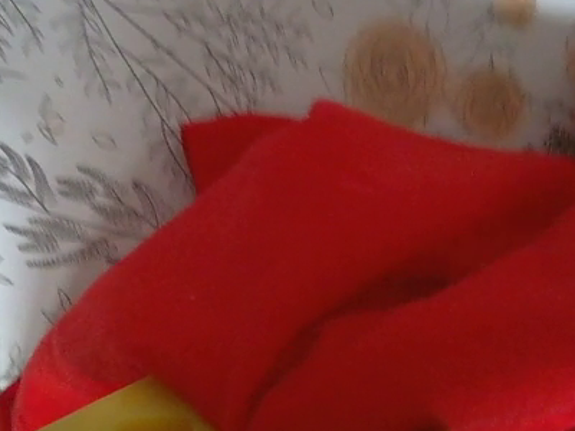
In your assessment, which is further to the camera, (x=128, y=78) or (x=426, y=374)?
(x=128, y=78)

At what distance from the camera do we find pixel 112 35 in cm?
17.7

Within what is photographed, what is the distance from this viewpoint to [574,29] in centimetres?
22.9

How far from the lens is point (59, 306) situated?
183 millimetres

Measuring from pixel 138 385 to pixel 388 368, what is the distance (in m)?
0.034

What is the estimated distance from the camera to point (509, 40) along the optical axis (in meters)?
0.221

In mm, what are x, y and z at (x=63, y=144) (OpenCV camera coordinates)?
(-74, -23, 177)

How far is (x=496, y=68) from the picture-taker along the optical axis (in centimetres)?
22.1

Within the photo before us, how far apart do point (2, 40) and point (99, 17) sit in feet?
0.106

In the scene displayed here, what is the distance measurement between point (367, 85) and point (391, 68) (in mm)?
12

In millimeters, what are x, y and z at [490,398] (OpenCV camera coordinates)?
(25, 23, 75)

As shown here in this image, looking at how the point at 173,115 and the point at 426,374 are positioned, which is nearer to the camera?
the point at 426,374

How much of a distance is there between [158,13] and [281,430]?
0.499 ft

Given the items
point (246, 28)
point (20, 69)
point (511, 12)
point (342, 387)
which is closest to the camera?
point (342, 387)

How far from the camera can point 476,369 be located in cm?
7.6

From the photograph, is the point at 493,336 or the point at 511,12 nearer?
the point at 493,336

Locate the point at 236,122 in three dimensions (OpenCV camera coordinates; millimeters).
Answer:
(-18, -32, 190)

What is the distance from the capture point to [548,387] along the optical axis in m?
0.078

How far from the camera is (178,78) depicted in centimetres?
18.5

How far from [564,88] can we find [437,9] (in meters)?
0.062

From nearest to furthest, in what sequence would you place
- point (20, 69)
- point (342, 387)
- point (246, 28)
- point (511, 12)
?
point (342, 387), point (20, 69), point (246, 28), point (511, 12)

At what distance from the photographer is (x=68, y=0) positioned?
172 mm
